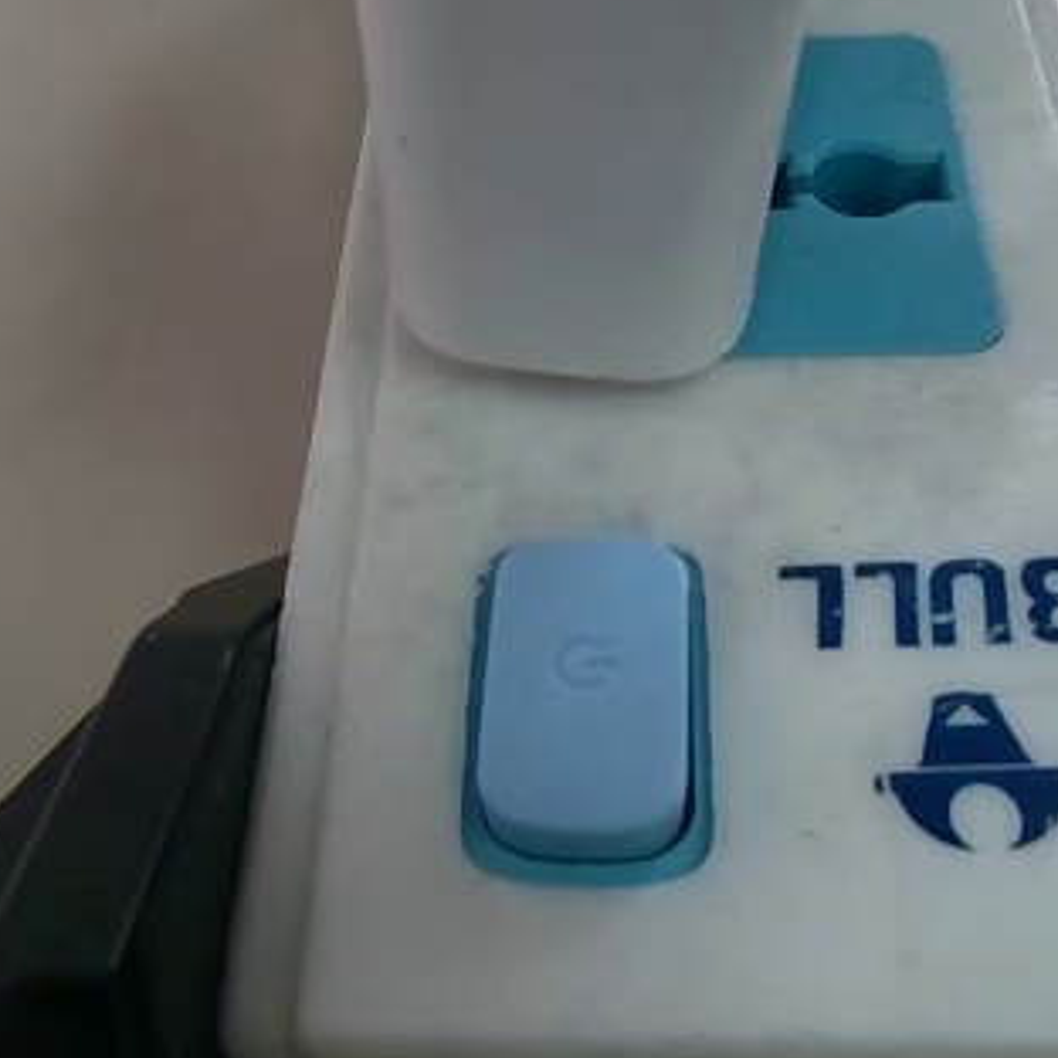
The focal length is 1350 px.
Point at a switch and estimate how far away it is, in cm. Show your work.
Location: (584, 642)
Edges: (579, 863), (587, 541)
Apparent span = √((587 − 579)² + (863 − 541)²) = 322 px
Actual span ≈ 1.8 cm
Distance from the camera = focal length × actual span ÷ apparent span = 1350 × 1.8 ÷ 322 = 7.5 cm
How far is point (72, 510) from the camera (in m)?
0.113
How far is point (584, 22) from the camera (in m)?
0.070
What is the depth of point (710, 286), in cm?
8.5
